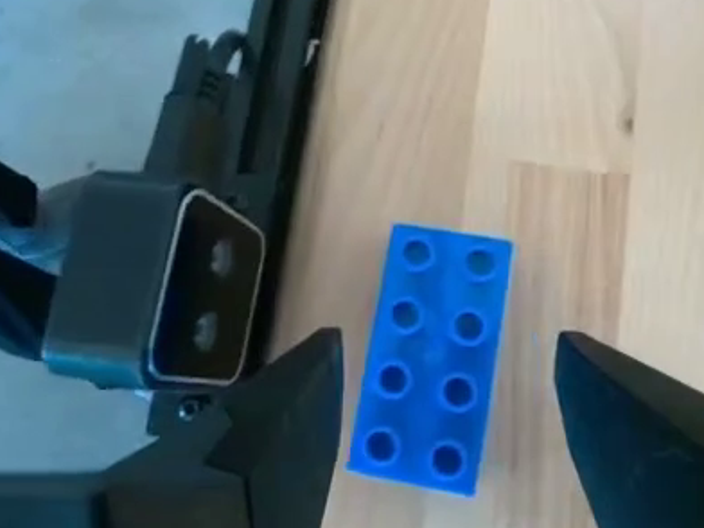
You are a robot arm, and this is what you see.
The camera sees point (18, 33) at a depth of 703 millimeters.
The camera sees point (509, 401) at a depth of 159 millimeters.
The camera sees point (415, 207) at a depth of 177 millimeters.
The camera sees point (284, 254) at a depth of 182 millimeters.
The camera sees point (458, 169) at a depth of 176 millimeters.
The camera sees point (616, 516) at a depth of 81 millimeters.
